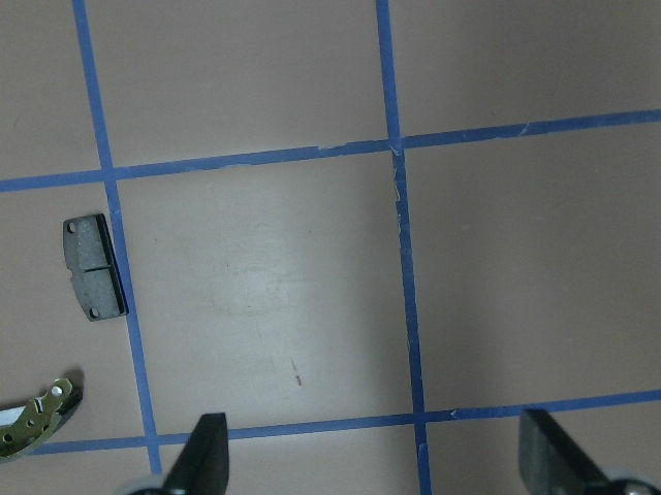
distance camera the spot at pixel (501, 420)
42.3 cm.
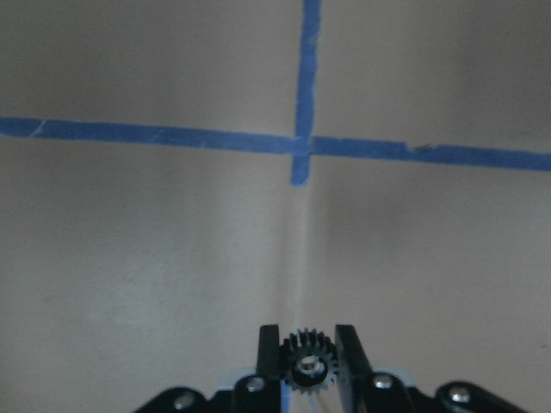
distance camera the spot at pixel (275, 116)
20.9 cm.
